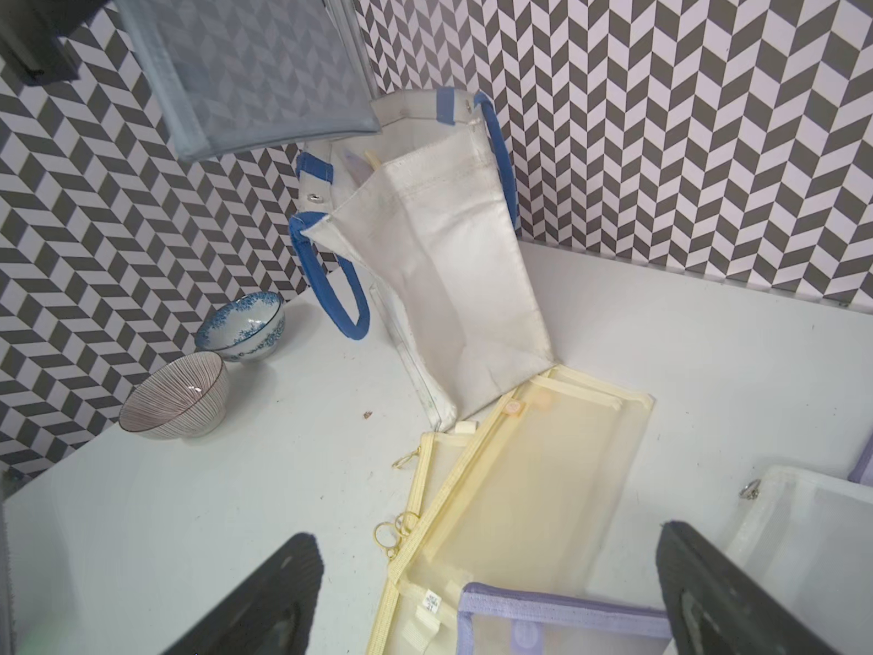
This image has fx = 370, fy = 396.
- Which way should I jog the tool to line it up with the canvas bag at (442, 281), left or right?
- Left.
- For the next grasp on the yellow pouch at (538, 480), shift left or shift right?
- Right.
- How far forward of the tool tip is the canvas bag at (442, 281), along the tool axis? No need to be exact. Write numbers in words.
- Twenty-four centimetres.
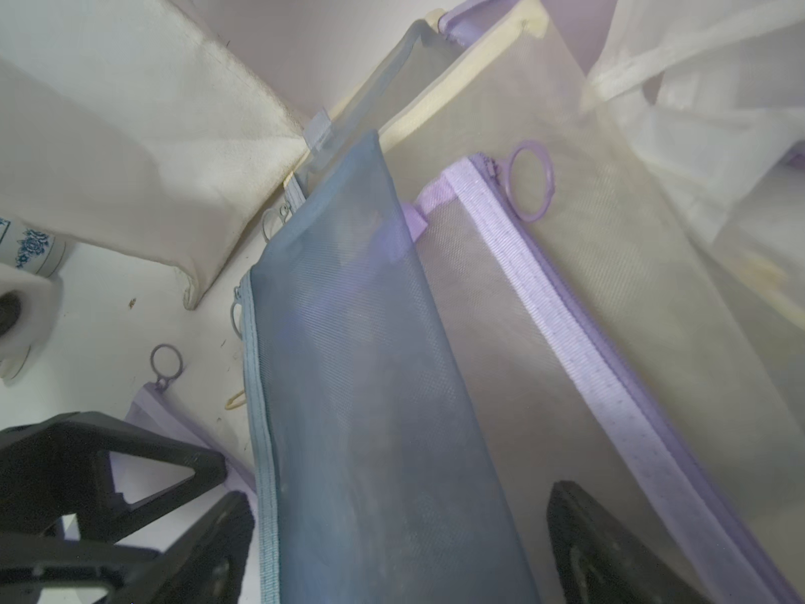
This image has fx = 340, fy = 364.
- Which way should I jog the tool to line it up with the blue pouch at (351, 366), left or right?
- Left.
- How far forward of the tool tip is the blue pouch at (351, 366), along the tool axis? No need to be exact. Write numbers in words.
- Six centimetres.
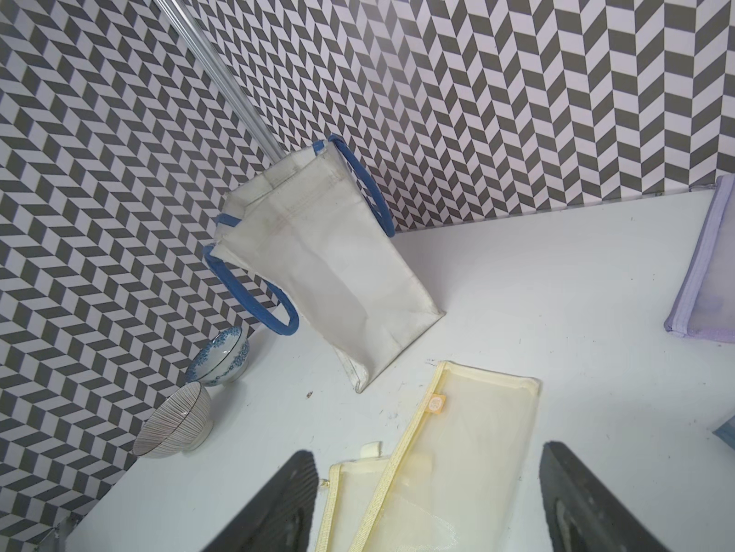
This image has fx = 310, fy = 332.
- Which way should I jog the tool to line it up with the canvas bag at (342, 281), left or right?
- Left.
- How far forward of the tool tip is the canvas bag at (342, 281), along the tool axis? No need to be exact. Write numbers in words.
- Twenty-six centimetres.
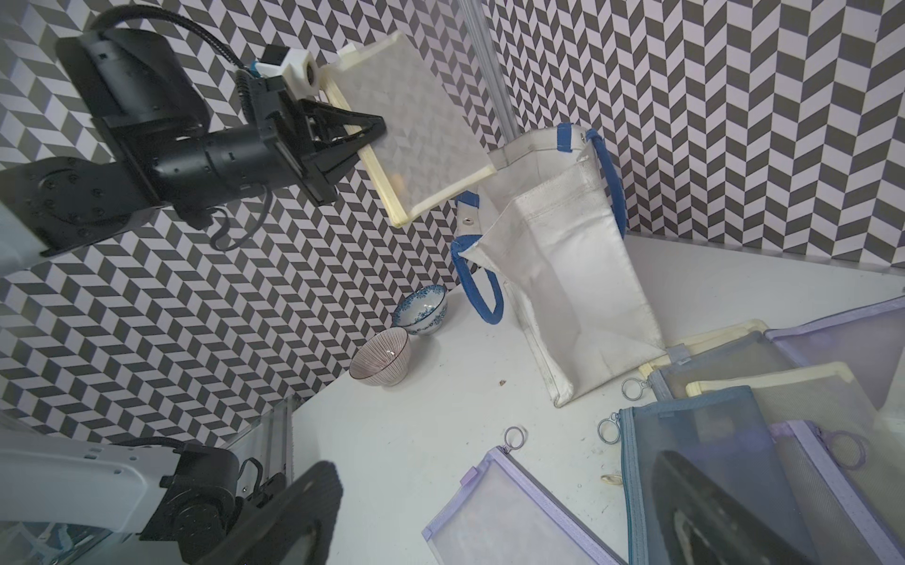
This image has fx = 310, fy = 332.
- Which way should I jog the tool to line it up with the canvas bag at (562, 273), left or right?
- Right.
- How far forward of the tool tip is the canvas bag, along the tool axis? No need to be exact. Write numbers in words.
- Twenty-four centimetres.
